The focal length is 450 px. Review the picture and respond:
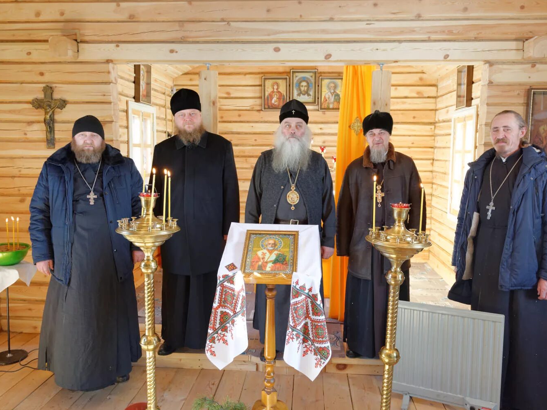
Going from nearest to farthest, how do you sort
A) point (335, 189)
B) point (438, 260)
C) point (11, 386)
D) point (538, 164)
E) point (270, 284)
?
1. point (270, 284)
2. point (538, 164)
3. point (11, 386)
4. point (335, 189)
5. point (438, 260)

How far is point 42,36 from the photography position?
160 inches

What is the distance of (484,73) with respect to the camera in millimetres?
3818

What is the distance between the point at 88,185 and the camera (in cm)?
321

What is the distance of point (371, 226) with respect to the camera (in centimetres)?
347

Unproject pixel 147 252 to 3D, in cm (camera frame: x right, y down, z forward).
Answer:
(-66, 25, 236)

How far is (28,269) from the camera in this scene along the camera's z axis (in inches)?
143

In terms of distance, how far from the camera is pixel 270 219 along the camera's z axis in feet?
11.3

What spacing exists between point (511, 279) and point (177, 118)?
271cm

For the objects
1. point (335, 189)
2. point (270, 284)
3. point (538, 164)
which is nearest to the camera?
point (270, 284)

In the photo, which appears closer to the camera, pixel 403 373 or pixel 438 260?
pixel 403 373

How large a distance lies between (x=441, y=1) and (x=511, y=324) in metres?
2.64

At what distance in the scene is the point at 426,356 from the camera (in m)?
3.12

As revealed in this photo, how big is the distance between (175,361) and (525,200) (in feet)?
9.59

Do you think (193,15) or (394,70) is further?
(394,70)

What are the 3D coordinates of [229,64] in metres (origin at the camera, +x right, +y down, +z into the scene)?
(-0.40, -1.26, 4.01)

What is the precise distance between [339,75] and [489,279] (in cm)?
482

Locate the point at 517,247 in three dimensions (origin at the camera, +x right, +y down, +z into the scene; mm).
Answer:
(1592, 277, 2890)

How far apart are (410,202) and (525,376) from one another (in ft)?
4.73

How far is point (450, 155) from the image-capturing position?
21.1ft

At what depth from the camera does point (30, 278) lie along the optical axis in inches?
143

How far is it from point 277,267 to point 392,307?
63 centimetres

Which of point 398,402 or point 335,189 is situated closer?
point 398,402
